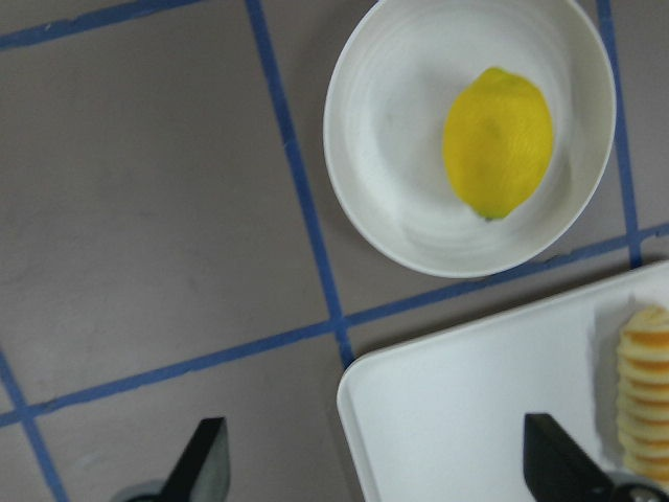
Q1. Left or right: in which direction does the lemon need to move to be horizontally centred, with the camera kept still?
A1. left

Q2. Robot gripper question: is the bowl near <412, 54> within 4 in of the fingertips in a straight line?
A2. no

Q3. Within the camera frame, is the lemon situated up or down from the bowl near <412, 54>?
A3. down

